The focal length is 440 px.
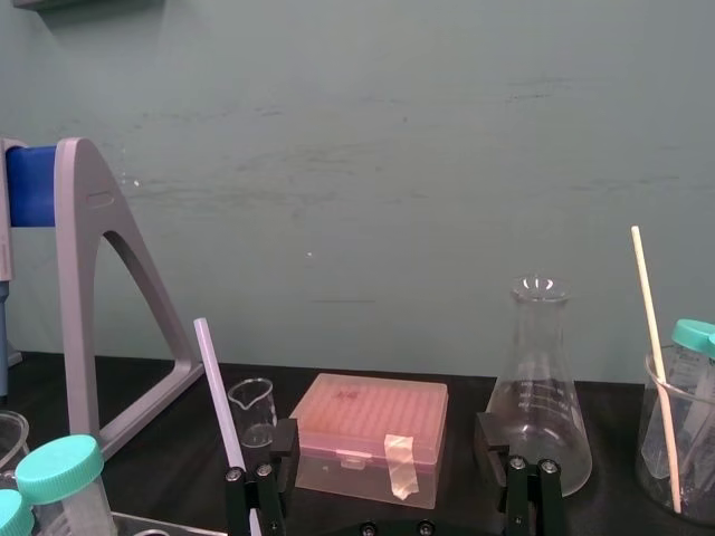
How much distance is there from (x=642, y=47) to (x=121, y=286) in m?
0.953

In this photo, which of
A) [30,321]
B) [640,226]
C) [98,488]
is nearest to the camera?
[98,488]

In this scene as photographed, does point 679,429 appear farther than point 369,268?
No

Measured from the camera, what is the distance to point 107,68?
73.2cm

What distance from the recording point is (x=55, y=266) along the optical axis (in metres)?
0.905

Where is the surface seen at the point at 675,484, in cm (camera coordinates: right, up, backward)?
(20.9, -14.0, -29.1)

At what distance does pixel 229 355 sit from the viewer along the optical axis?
882mm

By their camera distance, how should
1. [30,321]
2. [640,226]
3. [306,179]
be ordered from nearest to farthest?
[640,226] → [306,179] → [30,321]

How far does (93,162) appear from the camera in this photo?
373 millimetres

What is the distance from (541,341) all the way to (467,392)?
16.7 cm

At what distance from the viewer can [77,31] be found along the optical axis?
72.2 cm

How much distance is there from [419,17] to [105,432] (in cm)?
62.2

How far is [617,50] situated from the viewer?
0.556 m

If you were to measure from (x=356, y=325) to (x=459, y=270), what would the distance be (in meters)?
0.207

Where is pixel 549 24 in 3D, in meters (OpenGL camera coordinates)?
(0.242, 0.326, -0.564)

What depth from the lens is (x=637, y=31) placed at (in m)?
0.546

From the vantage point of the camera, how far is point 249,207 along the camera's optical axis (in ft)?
2.484

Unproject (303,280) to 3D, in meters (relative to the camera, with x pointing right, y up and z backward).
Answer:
(-0.104, -0.010, -0.780)

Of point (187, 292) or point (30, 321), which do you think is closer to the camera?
point (187, 292)

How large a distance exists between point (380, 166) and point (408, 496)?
19.25 inches

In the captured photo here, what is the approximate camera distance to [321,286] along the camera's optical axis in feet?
2.544

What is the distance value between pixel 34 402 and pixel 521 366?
0.519m

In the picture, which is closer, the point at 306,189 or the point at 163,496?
the point at 163,496
